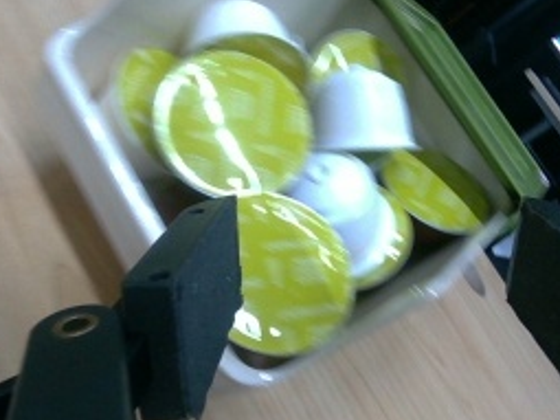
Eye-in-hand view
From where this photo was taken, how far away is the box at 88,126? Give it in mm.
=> Roughly 150 mm.
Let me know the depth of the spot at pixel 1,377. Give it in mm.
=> 150 mm, roughly.
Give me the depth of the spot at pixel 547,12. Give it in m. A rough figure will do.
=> 1.80 m or so.
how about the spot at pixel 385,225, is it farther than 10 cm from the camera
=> Yes
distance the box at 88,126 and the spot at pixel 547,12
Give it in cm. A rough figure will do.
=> Straight line: 214 cm.
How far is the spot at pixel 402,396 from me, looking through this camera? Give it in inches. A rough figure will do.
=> I'd estimate 11 in.
